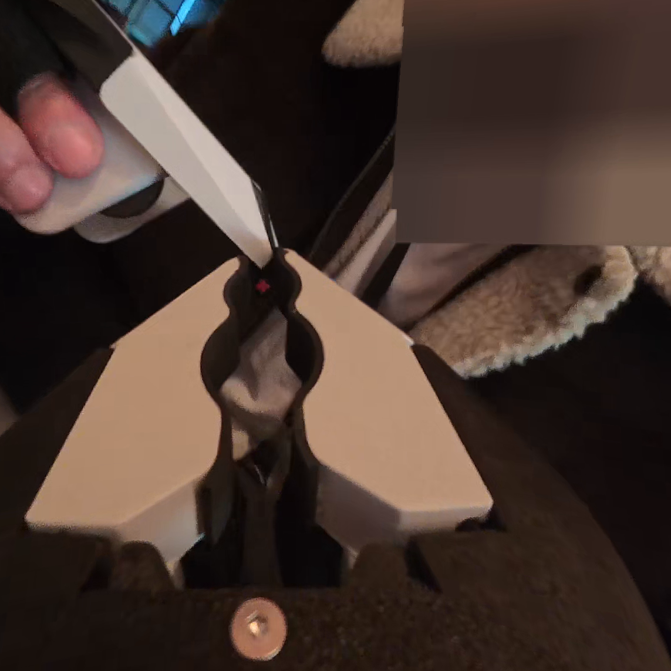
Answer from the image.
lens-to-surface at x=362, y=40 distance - 25.0 centimetres
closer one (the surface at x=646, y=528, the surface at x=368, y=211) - the surface at x=646, y=528
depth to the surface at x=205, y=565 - 20.4 centimetres
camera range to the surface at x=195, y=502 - 6.8 centimetres
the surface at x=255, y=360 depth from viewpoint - 33.4 centimetres
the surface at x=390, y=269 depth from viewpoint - 28.1 centimetres
